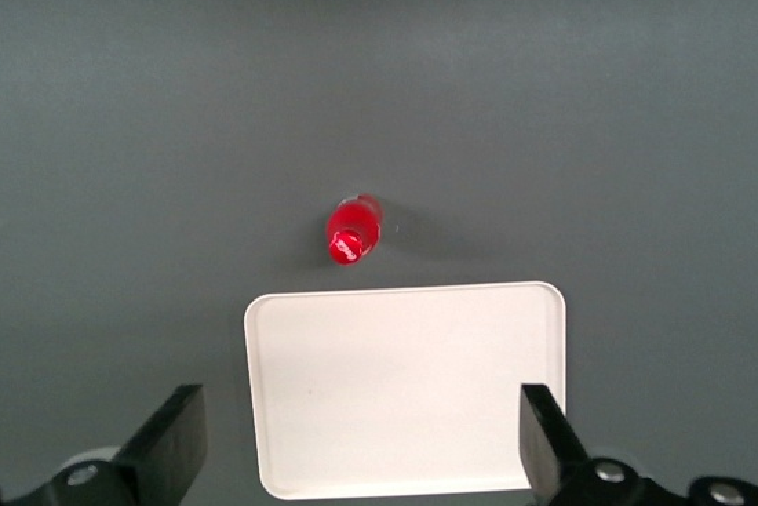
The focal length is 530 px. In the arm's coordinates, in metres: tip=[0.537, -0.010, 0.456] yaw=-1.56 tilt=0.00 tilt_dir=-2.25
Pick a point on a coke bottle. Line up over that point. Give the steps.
Coke bottle: pixel (354, 230)
Going straight down, the gripper lands at: (384, 205)
Offset right in the image ≈ -0.024 m
Offset up in the image ≈ -0.004 m
Image right, in the arm's axes = (cos(yaw), sin(yaw)) = (cos(-1.56), sin(-1.56)) = (0.011, -1.000)
Image up, in the arm's axes = (-sin(yaw), cos(yaw)) = (1.000, 0.011)
Move = offset right × image right + offset up × image up = -0.024 × (0.011, -1.000) + (-0.004) × (1.000, 0.011) = (-0.004, 0.024) m
Goal = tip + move = (0.537, -0.010) + (-0.004, 0.024) = (0.533, 0.014) m
Distance to move = √((-0.004)² + 0.024²) = 0.024 m
Already lined up (within 0.02 m)? 0.024 ≥ 0.02, so no
